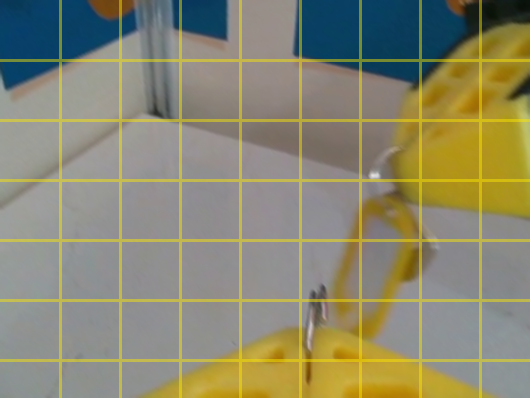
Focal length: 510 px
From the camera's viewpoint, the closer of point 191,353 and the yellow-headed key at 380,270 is the yellow-headed key at 380,270.
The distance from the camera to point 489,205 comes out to 134 mm.
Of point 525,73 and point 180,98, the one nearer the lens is point 525,73.
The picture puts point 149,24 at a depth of 794 mm.
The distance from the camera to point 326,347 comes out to 83 mm.
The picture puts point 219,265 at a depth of 573 mm.
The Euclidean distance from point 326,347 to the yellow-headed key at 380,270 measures 71 mm.
